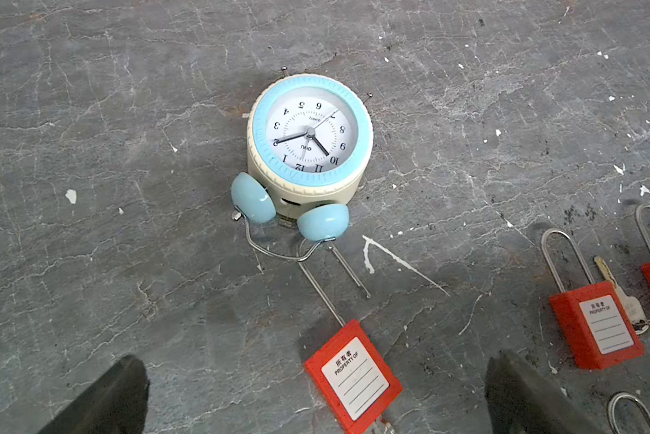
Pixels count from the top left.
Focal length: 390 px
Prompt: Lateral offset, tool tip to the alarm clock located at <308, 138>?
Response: 0.004 meters left

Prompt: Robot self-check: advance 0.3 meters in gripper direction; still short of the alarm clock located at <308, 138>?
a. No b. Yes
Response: a

